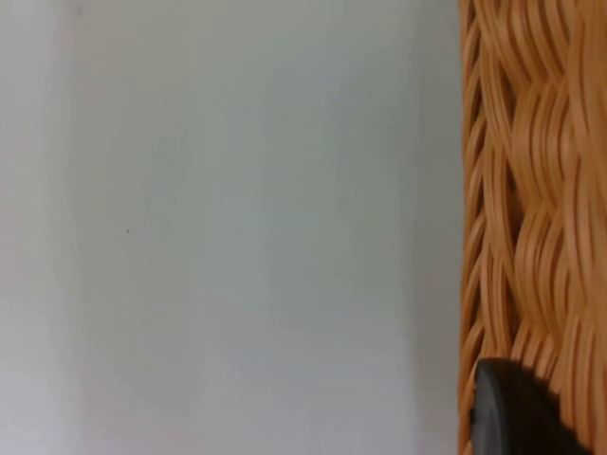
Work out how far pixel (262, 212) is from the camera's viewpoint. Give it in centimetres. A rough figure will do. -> 29
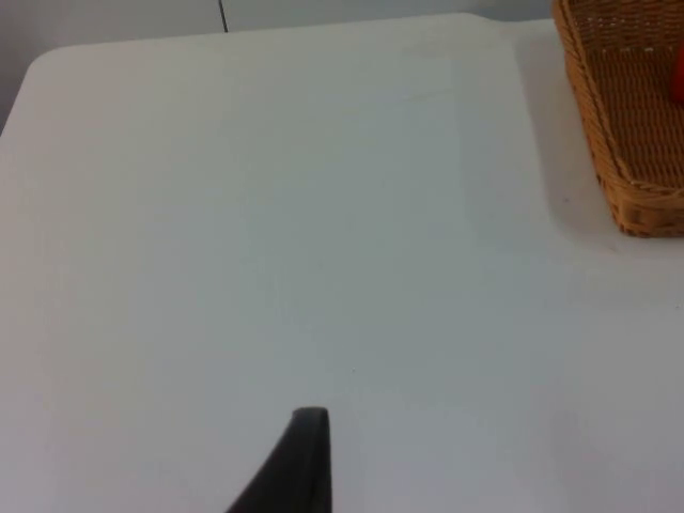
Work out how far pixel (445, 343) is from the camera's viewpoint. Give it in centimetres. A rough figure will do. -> 47
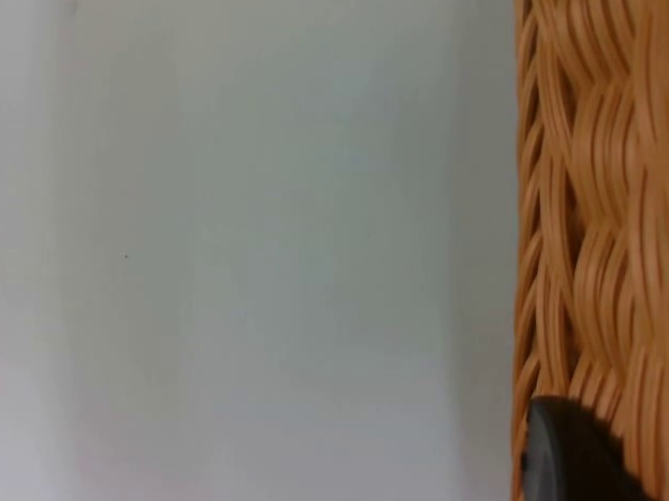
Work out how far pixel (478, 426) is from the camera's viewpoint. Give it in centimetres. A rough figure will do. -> 31
